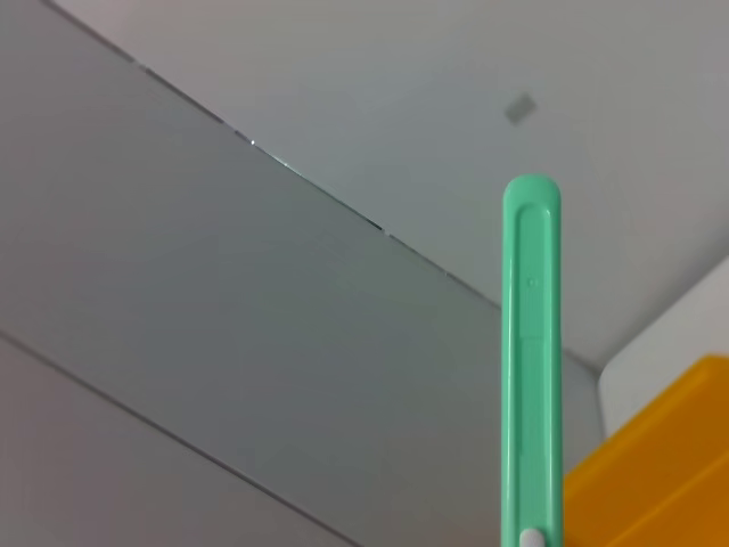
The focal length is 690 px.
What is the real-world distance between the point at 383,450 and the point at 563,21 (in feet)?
1.447

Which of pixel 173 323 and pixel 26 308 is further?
pixel 173 323

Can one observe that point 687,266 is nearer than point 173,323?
No

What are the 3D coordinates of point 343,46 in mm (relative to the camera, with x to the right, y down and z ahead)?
(-14, -239, 722)

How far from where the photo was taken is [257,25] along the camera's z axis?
730 millimetres

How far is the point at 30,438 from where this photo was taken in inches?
15.69

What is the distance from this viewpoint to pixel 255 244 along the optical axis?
2.156ft

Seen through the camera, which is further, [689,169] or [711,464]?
[689,169]

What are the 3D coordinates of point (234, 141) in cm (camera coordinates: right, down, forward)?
(-13.8, -15.1, 78.0)

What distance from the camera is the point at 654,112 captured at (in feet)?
2.278

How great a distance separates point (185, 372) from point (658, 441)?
32.7 centimetres

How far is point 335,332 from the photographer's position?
620mm

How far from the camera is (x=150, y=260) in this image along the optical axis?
1.850 feet

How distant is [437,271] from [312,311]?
227mm

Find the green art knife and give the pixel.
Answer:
(532, 365)

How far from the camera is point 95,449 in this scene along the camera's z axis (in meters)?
0.414

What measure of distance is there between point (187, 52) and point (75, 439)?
48.5 centimetres

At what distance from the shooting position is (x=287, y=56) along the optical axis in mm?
738
